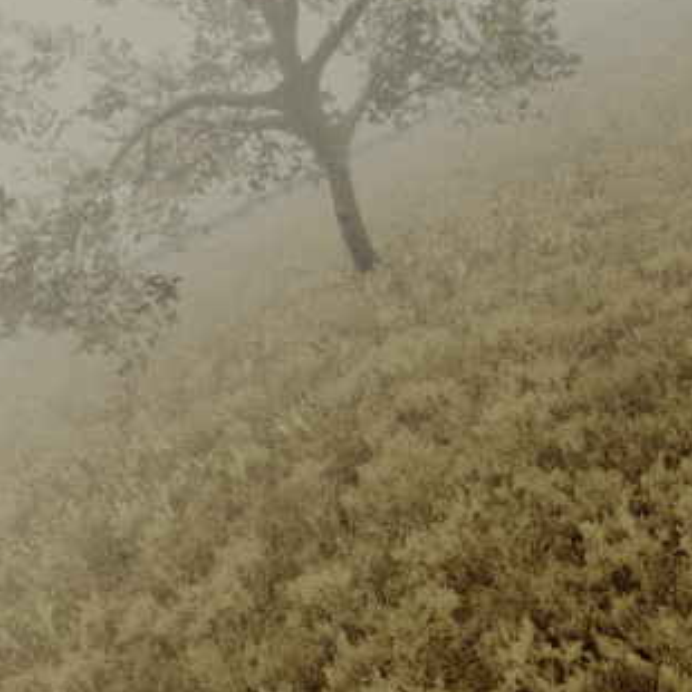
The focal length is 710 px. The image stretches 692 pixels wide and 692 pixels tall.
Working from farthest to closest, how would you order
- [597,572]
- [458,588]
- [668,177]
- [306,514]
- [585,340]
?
[668,177] → [585,340] → [306,514] → [458,588] → [597,572]

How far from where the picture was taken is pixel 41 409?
14.5 m

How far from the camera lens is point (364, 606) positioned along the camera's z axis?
5.39m

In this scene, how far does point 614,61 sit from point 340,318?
1903 cm

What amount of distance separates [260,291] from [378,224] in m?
3.68

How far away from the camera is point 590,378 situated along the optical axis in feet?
19.3

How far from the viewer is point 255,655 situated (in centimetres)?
530

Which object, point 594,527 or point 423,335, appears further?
point 423,335

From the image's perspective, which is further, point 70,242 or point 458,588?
point 70,242

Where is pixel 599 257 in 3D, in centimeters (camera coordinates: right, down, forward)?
(348, -119, 948)

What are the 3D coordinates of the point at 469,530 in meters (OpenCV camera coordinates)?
(0.91, 1.34, 5.06)

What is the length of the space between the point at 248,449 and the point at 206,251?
17.7 m

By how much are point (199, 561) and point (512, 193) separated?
29.9ft

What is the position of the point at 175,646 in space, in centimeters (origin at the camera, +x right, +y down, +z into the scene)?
(-138, 249, 598)

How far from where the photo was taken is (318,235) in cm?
1915

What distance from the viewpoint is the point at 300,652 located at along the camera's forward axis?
4852 millimetres

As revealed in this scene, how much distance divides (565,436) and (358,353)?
177 inches

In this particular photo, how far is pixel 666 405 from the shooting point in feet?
18.5

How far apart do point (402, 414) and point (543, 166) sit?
979 centimetres

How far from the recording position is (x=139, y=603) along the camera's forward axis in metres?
6.13

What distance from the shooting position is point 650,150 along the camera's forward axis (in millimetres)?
11922

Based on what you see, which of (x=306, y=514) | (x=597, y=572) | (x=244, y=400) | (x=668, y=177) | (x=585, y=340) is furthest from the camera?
(x=668, y=177)
